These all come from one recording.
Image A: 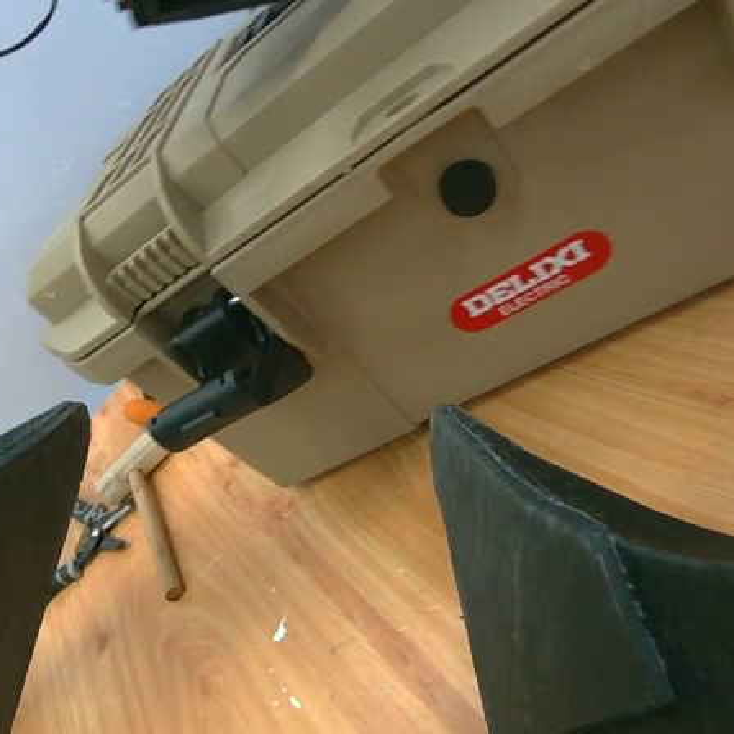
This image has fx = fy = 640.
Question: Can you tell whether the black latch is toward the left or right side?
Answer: Left

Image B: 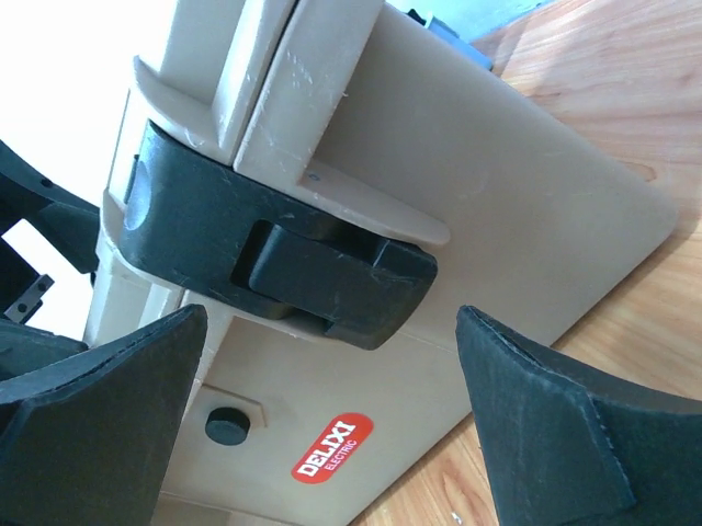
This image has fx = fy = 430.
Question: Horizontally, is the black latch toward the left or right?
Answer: Left

